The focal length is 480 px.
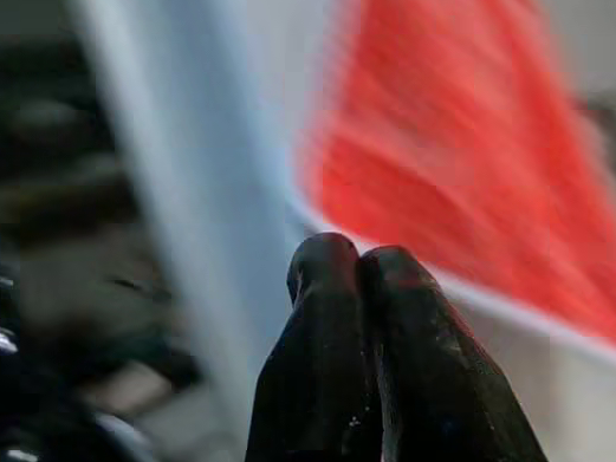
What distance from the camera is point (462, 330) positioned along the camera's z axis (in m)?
0.07

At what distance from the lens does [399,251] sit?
0.09 meters

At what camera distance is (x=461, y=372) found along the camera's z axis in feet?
0.20

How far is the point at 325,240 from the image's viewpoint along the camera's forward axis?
0.316ft

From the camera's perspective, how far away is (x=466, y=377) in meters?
0.06

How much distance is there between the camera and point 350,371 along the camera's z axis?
6.0 centimetres

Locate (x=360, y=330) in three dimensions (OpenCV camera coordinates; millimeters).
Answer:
(7, 14, 67)

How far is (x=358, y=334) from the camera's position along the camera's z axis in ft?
0.22

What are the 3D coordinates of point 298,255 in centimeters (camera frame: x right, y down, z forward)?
(-0.2, 0.5, 9.5)

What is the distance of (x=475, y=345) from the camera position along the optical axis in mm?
67

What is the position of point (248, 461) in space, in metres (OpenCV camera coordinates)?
(-0.007, 0.029, 0.060)

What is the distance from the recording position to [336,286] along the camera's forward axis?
0.08 meters
